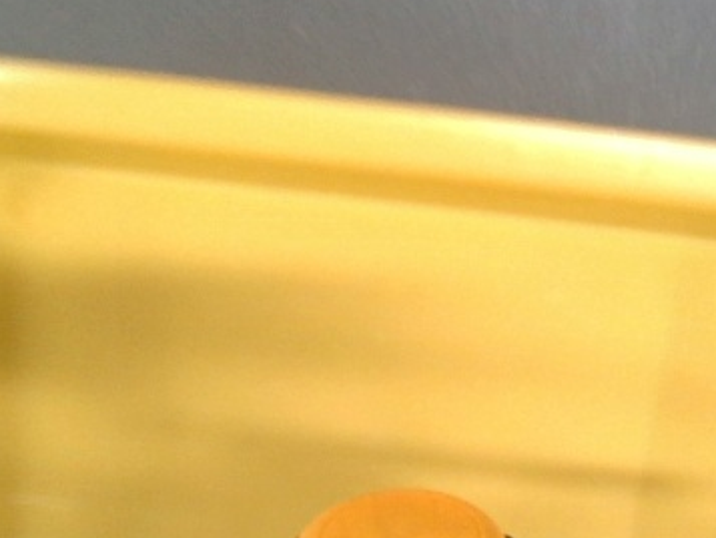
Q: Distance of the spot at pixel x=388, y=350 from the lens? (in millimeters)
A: I'd say 216mm.
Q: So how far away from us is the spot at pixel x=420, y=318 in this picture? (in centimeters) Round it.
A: Roughly 21cm.
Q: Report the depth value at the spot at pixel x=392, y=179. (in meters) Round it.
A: 0.20m from the camera.
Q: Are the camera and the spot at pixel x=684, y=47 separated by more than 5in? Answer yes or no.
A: Yes
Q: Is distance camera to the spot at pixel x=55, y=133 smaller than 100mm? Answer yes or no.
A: No
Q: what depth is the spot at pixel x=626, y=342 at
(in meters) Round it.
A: Roughly 0.21m from the viewpoint.
